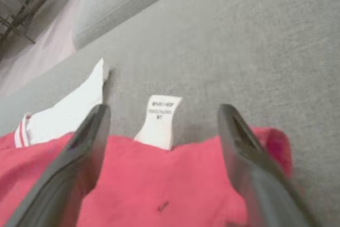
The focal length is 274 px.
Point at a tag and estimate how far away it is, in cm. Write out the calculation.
Position in the image: (160, 120)
Edges: (152, 145), (162, 95)
Apparent size = sqrt((162 - 152)^2 + (145 - 95)^2) = 51 px
Actual size ≈ 3.1 cm
Depth = focal length * actual size / apparent size = 274 * 3.1 / 51 = 16.7 cm
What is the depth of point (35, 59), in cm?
183.5
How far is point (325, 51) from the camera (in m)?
0.148
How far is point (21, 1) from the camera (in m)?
3.094
